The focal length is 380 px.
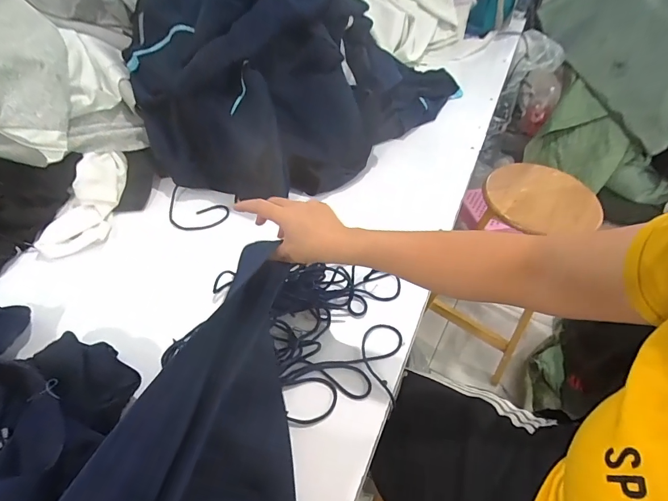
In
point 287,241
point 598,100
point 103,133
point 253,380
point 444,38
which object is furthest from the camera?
point 598,100

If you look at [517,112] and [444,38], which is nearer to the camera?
[444,38]

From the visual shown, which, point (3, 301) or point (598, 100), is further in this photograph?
point (598, 100)

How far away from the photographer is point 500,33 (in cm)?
136.3

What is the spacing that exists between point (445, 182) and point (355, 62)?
0.329 m

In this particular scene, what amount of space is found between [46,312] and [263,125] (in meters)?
0.452

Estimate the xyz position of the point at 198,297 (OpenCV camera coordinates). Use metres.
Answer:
(-0.212, 0.073, 0.589)

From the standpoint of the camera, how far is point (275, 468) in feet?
1.179

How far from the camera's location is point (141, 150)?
74.5 cm

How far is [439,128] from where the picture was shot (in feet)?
3.088

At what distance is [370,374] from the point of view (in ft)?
1.693

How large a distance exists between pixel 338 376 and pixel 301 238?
0.200 m

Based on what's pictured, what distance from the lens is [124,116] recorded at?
0.746m

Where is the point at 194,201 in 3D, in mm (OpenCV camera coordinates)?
(-268, -94, 725)

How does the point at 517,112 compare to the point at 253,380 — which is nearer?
the point at 253,380

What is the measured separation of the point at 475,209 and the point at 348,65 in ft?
2.918

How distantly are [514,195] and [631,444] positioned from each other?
84.3 centimetres

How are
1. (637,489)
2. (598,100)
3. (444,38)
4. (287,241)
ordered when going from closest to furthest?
1. (637,489)
2. (287,241)
3. (444,38)
4. (598,100)

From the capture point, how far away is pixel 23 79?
2.037 ft

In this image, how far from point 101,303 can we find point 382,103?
693 mm

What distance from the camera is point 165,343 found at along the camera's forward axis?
21.04 inches

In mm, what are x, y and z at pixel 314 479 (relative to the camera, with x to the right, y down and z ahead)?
(-23, 267, 440)

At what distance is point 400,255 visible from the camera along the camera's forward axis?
0.437m
